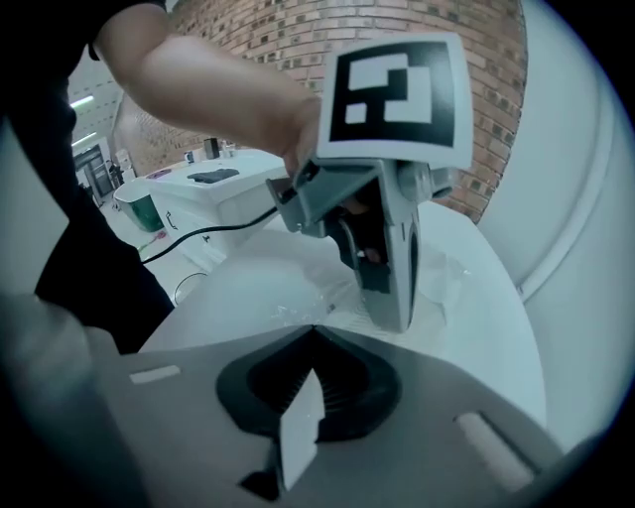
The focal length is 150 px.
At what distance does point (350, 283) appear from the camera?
0.639 feet

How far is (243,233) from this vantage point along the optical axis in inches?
19.30

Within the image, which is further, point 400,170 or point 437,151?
point 400,170

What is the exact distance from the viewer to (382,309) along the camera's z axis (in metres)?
0.116

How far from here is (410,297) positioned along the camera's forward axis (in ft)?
0.386

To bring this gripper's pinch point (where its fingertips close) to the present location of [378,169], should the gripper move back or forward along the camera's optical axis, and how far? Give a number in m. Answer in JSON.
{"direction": "back", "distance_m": 0.043}

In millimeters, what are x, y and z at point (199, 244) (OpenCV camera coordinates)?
(-526, -38, 578)

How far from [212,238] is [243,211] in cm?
18.4

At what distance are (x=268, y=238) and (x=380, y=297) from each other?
0.203 meters

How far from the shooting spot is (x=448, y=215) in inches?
16.65

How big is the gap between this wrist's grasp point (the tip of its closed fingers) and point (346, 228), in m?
0.077

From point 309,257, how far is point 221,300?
13.2cm

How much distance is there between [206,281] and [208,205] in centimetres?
28.9

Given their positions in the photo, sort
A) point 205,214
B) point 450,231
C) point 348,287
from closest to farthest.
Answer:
point 348,287
point 450,231
point 205,214

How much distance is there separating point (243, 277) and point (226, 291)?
1.13 inches

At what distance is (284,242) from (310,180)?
0.163 metres

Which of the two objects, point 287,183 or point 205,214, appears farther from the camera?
point 205,214

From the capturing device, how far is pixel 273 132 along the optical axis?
10.3cm

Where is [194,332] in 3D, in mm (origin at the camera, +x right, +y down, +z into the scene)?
(-133, 87, 126)

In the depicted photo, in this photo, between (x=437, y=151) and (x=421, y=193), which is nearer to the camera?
(x=437, y=151)

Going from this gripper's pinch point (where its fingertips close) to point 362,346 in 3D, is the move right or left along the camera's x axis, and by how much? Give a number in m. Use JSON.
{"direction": "right", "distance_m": 0.027}

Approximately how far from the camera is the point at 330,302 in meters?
0.172

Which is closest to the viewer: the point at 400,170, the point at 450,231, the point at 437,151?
the point at 437,151

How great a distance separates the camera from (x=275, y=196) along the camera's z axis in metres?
0.142

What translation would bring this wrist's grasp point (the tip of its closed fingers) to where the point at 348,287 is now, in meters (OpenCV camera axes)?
(0.049, -0.008, 0.083)

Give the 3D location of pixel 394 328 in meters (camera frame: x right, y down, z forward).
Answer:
(0.073, 0.071, 0.122)

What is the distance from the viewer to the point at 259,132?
91mm
